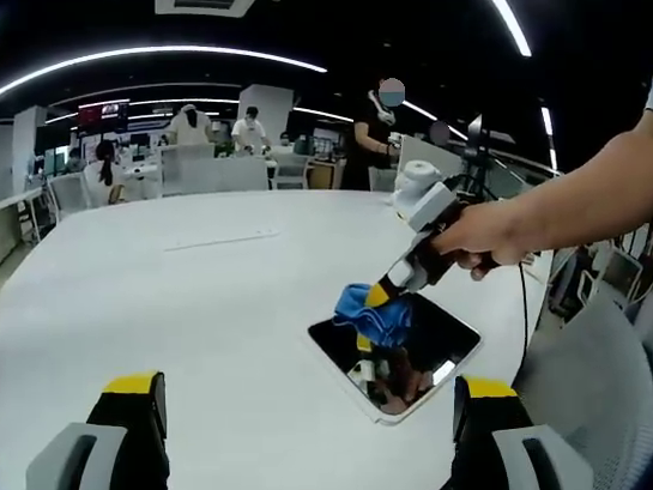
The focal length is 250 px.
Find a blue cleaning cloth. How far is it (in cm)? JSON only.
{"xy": [385, 325], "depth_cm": 30.4}
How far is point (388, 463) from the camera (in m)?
0.17
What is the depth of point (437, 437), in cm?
19.0
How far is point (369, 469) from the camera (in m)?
0.17
